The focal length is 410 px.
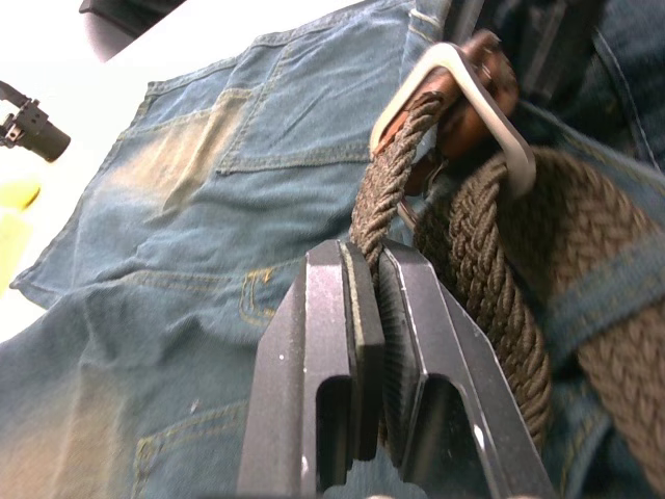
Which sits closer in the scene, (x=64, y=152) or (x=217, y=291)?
(x=217, y=291)

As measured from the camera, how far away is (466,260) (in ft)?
0.335

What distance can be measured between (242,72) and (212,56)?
11.2 centimetres

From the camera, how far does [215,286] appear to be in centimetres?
22.2

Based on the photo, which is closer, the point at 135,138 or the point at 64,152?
the point at 135,138

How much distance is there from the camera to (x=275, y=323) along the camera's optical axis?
68mm

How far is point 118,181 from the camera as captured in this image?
0.397m

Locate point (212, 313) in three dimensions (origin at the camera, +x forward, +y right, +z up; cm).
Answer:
(21.2, -6.1, -3.5)

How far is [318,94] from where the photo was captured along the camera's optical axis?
291mm

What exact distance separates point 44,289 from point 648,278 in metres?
0.411

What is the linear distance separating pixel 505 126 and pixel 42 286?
0.397 metres

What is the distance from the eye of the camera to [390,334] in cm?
7.2

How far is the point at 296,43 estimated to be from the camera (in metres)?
0.351

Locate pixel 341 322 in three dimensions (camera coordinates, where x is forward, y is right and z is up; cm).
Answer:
(6.6, 0.2, -1.2)

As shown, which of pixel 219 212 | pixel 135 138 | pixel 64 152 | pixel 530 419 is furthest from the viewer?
pixel 64 152

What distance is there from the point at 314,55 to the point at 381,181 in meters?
0.259

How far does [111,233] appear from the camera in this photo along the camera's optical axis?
13.20 inches

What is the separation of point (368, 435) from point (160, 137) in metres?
0.401

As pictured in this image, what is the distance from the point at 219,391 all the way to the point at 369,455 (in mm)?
144

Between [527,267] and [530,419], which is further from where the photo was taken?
[527,267]

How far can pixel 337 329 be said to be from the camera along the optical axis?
0.065 meters

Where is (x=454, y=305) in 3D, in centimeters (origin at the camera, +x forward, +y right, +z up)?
(7.0, 2.2, -1.0)

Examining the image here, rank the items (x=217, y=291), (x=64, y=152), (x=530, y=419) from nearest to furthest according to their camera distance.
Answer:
(x=530, y=419) < (x=217, y=291) < (x=64, y=152)
